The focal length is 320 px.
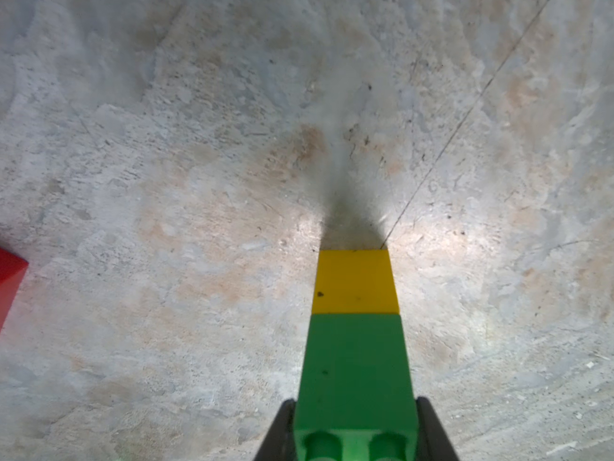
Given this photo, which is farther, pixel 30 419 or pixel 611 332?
pixel 30 419

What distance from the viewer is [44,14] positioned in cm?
11.7

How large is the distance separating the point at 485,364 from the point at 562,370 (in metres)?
0.05

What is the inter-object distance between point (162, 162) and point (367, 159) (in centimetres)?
8.1

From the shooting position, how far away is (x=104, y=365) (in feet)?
0.66

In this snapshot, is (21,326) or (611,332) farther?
(21,326)

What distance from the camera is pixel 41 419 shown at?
23.6 cm

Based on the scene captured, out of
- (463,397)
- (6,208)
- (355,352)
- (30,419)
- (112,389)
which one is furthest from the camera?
(30,419)

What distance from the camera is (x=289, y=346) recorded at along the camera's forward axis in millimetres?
179

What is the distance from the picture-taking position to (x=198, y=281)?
0.16 meters

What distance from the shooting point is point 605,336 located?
14.9 centimetres

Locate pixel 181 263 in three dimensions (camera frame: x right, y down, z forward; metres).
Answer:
(-0.057, 0.014, 0.159)

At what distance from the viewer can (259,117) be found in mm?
122

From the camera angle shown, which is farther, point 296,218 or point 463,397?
point 463,397

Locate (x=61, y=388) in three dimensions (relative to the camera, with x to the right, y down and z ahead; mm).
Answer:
(-145, 89, 217)

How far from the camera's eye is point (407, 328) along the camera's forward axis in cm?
16.3

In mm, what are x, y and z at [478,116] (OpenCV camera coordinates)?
(64, -39, 109)

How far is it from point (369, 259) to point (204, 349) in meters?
0.11

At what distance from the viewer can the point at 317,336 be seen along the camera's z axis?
10.0cm

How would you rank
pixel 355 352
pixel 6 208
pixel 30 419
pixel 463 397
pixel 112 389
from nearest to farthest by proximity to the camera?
pixel 355 352 < pixel 6 208 < pixel 463 397 < pixel 112 389 < pixel 30 419

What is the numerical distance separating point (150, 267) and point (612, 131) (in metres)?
0.20

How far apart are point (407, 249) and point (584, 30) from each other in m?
0.10

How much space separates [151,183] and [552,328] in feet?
0.67
